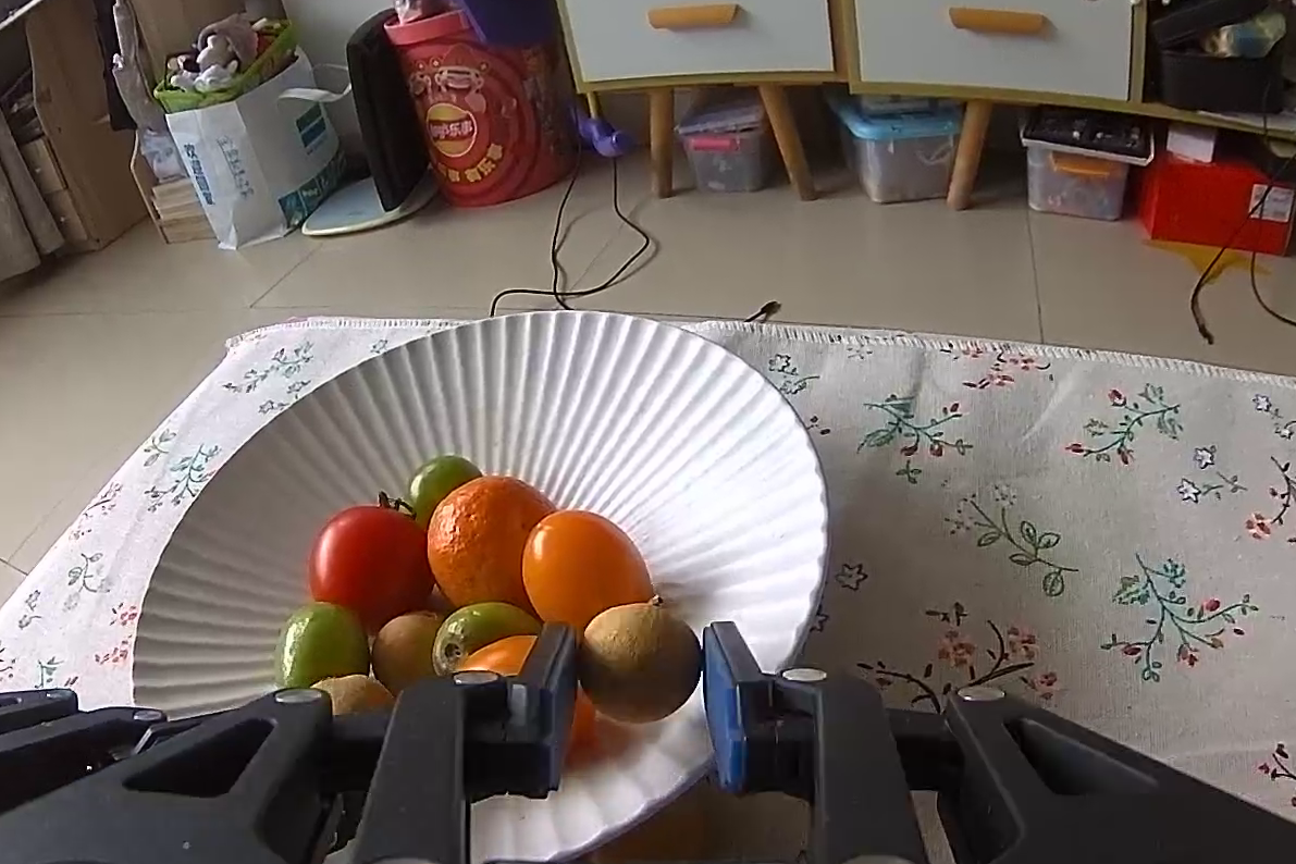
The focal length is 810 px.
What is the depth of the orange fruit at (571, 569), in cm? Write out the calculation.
Actual size: about 2.9 cm
Opposite edges: (527, 590), (631, 542)
Size in the image = sqrt((631 - 527)^2 + (590 - 542)^2) = 115 px
Distance from the camera = focal length * actual size / size in the image = 810 * 2.9 / 115 = 20.4 cm
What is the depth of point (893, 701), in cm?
19.6
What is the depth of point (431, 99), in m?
1.19
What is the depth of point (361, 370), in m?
0.29
